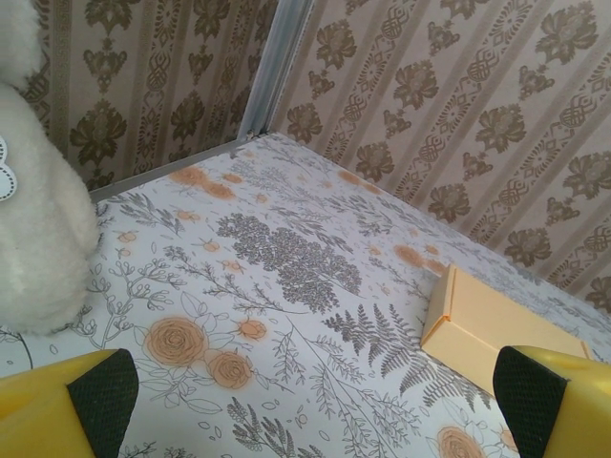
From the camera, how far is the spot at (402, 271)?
42.9 centimetres

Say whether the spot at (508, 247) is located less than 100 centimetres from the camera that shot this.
yes

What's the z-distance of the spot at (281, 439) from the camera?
22.4 centimetres

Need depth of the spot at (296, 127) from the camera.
66.3 centimetres

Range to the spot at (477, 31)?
51.0 centimetres

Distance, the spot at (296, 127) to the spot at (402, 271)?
35.3 centimetres

